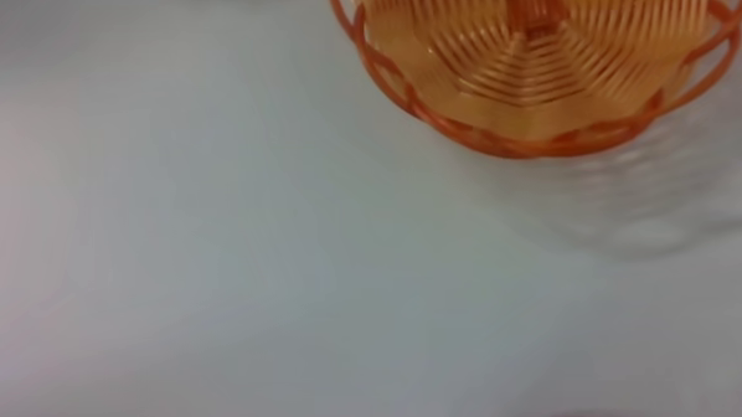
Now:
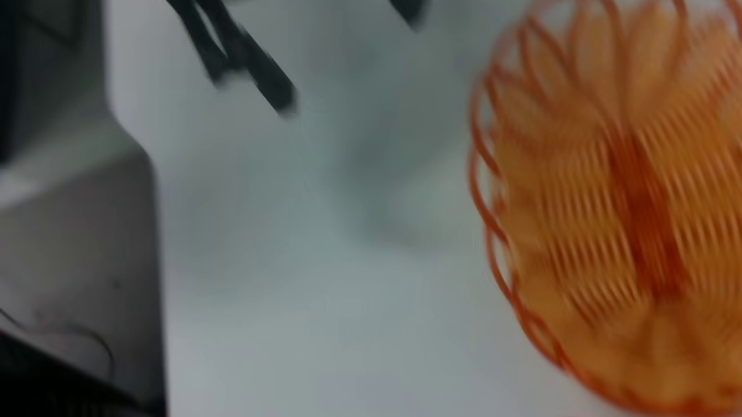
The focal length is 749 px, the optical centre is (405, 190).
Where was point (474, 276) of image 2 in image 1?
[320, 22]
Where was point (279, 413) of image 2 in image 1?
[92, 193]
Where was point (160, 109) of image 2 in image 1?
out of view
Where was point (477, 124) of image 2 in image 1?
out of view
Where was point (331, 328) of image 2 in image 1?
[150, 92]
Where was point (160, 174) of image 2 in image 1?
out of view
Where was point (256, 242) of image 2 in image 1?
out of view
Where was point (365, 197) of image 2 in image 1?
out of view
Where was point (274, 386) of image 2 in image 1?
[83, 163]
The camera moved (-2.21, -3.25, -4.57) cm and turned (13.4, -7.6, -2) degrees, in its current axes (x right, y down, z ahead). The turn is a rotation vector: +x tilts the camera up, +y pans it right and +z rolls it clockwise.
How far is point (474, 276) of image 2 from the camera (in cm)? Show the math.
Same point in image 1: (320, 22)
Lens distortion: small
With the camera's turn undone = (320, 22) rotated by (-13.4, 7.6, 2) degrees = (424, 200)
Parallax in y = 200 - 276 = -76 px
Pixels from centre = 200 - 190 = 10 px
Depth = (focal length * move down - pixels from centre * move ahead) / parallax = (749 * (-3.25) - 10 * (-4.57)) / (-76) = (-2434.25 - (-45.7)) / (-76) = -2388.55 / (-76) = 31.4 cm
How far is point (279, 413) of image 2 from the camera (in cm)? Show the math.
Same point in image 1: (92, 193)
Lens distortion: small
With the camera's turn undone = (92, 193) rotated by (-13.4, 7.6, 2) degrees = (194, 358)
Parallax in x = 194 - 279 = -85 px
Pixels from centre = 194 - 405 = -211 px
Depth = (focal length * move right - pixels from centre * move ahead) / parallax = (749 * (-2.21) - (-211) * (-4.57)) / (-85) = (-1655.29 - 964.27) / (-85) = -2619.56 / (-85) = 30.8 cm
